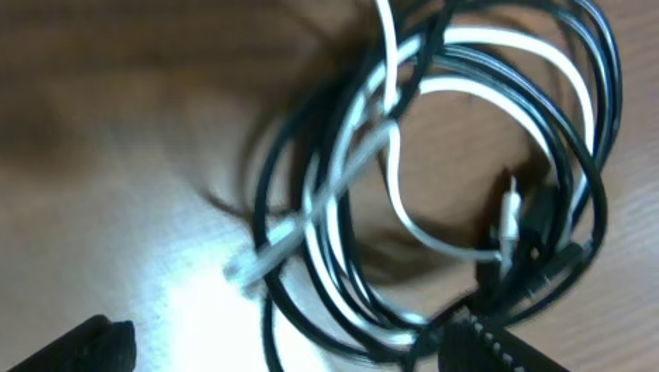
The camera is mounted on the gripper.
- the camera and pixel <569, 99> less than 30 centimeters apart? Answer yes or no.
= yes
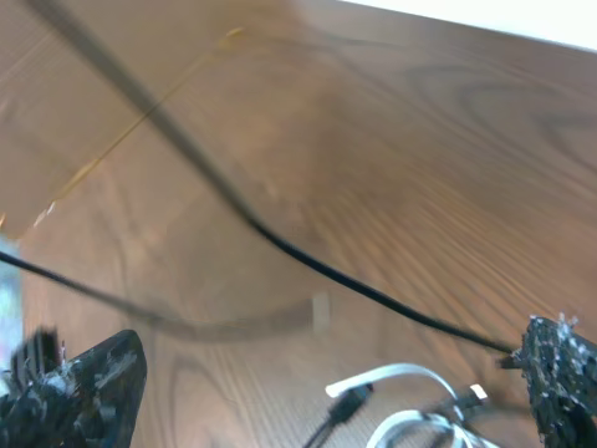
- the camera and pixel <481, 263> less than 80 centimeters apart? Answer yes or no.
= yes
